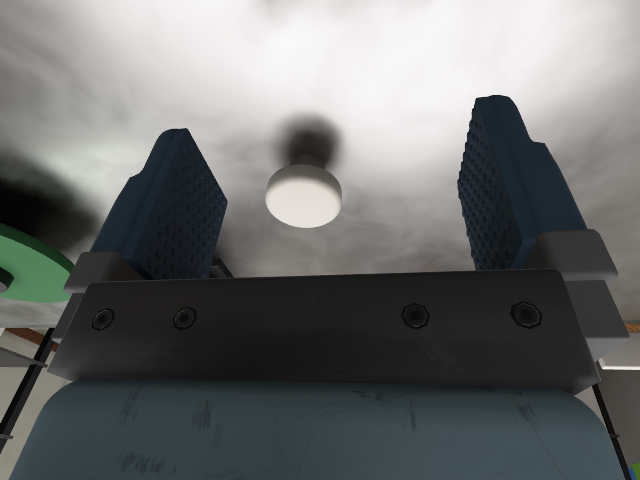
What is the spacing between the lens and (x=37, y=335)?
11.171ft

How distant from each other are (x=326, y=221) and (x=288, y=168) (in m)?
0.044

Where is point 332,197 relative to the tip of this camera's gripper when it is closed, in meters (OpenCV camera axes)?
(0.004, 0.004, 0.087)

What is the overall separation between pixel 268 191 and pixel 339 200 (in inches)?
1.70

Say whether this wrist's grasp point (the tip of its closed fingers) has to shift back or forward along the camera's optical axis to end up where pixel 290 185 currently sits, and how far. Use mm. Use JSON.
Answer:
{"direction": "forward", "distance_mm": 81}

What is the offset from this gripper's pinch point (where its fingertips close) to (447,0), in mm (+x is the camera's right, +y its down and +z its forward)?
(52, -75, 29)

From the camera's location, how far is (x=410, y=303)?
2.52 inches

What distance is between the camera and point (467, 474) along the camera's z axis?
4.8cm

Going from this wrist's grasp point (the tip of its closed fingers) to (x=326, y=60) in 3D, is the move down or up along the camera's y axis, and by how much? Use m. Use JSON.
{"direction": "up", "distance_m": 0.061}

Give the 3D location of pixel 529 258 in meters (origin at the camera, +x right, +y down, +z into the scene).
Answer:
(0.046, 0.004, 0.079)

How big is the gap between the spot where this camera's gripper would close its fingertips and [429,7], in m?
0.092

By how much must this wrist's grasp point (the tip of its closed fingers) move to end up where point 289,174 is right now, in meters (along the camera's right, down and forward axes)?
(-0.021, -0.009, 0.080)

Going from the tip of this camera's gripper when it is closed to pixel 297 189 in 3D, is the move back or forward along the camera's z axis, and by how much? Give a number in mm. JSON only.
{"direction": "forward", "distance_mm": 83}

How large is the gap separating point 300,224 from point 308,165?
44mm

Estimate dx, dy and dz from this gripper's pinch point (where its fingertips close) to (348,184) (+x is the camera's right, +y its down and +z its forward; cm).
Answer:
(1.6, -1.0, 12.5)

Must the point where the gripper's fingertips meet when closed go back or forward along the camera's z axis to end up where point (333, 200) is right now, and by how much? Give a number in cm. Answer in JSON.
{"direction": "forward", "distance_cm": 8.9}

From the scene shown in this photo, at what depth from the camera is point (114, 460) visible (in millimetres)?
56

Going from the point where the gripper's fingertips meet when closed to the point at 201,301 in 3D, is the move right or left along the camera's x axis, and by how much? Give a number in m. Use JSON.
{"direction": "left", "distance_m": 0.027}

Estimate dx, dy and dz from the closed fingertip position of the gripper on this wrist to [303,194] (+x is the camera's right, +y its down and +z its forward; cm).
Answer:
(-1.3, 0.2, 8.6)

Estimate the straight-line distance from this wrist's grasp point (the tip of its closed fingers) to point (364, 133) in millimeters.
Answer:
98
